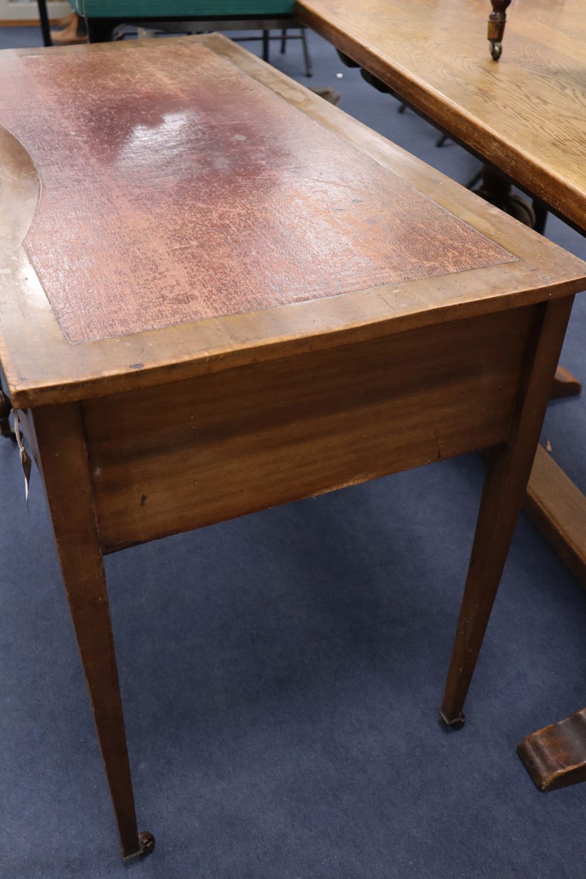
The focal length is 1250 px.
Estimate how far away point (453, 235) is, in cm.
141.9
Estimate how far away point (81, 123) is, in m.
1.729
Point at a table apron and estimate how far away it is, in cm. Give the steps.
Location: (300, 425)
Opposite edges: (93, 481), (522, 358)
Size in pixels = sqrt((522 - 93)**2 + (481 - 358)**2) = 446 px
True size ~ 48.0 cm
Depth = focal length * true size / size in pixels = 1250 * 48.0 / 446 = 134.5 cm
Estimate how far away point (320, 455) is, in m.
1.385
